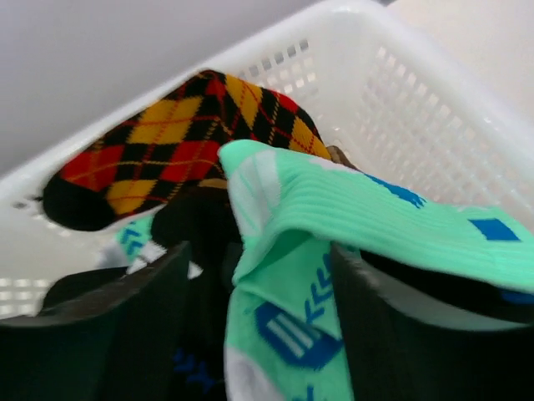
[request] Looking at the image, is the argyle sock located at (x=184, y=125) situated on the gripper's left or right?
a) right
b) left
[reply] b
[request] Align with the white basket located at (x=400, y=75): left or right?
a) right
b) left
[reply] a
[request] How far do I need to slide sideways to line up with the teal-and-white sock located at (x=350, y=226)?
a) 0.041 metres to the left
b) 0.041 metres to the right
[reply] b
